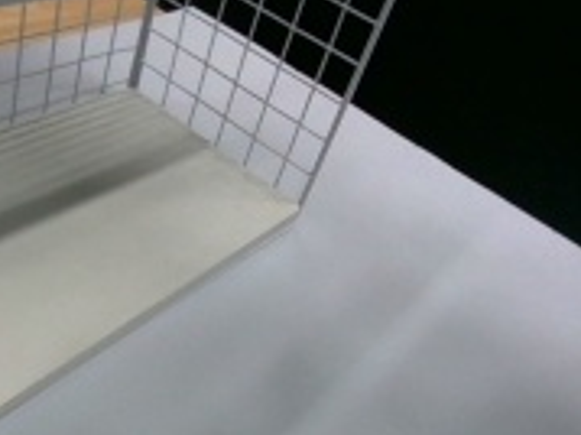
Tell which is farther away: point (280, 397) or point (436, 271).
point (436, 271)
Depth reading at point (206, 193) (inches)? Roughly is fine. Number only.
17
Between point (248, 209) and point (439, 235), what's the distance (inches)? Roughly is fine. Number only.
6
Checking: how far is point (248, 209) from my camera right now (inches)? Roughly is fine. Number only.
17
